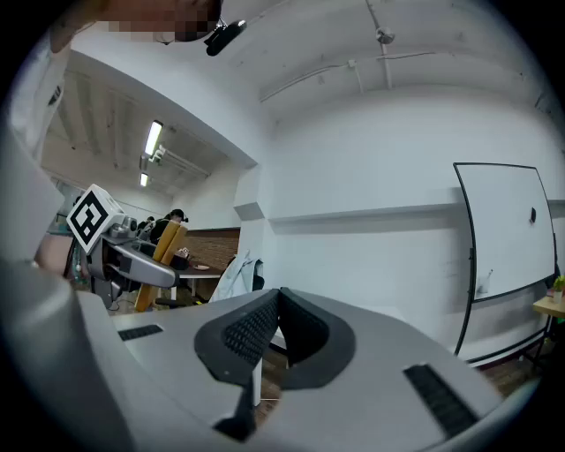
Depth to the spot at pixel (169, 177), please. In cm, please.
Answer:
I'd estimate 352.3cm.
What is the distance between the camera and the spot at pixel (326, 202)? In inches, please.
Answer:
Somewhere near 44.1in.
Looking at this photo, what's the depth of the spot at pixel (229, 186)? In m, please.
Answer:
Around 2.182m.
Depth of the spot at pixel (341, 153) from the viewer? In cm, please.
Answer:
Looks like 115.6cm.
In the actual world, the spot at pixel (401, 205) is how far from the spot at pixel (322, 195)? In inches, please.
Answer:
About 25.2in, straight-line.
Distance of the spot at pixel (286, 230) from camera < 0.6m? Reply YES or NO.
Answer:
NO
